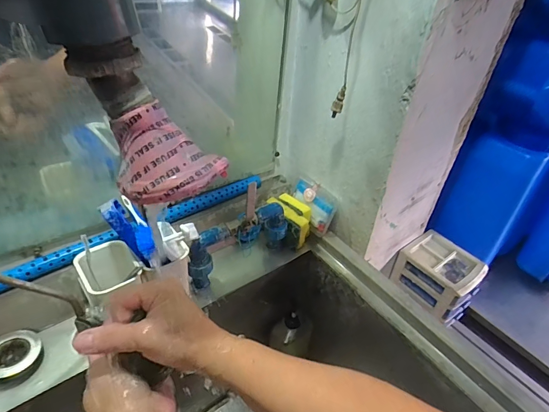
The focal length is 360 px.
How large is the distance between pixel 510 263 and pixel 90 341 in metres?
1.117

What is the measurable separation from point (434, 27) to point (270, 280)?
1.650 ft

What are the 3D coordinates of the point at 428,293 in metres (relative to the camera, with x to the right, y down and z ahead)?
(0.369, 0.210, 0.829)

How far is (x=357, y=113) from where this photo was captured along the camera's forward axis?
1.975 feet

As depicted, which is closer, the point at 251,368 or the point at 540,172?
the point at 251,368

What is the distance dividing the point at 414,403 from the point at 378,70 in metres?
0.446

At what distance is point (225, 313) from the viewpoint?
710mm

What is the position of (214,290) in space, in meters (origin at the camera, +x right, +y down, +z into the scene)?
(-0.110, 0.156, 0.670)

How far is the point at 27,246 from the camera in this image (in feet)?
1.875

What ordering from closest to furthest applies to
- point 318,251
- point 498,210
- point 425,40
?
point 425,40 < point 318,251 < point 498,210

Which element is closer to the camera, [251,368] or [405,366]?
[251,368]

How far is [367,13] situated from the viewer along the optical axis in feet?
1.689

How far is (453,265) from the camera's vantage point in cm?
83.0

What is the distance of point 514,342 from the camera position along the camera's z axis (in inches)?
33.91

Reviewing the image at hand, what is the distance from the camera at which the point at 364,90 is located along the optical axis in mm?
572

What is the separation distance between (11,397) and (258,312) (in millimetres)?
411

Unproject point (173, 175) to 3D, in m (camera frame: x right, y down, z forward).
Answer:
(-0.059, -0.018, 0.215)

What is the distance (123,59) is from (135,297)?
214 mm

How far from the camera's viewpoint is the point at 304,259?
771 millimetres

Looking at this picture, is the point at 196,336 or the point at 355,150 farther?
the point at 355,150

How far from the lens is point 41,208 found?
555mm

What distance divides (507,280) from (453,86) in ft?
2.244

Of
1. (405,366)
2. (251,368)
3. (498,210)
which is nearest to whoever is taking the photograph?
(251,368)
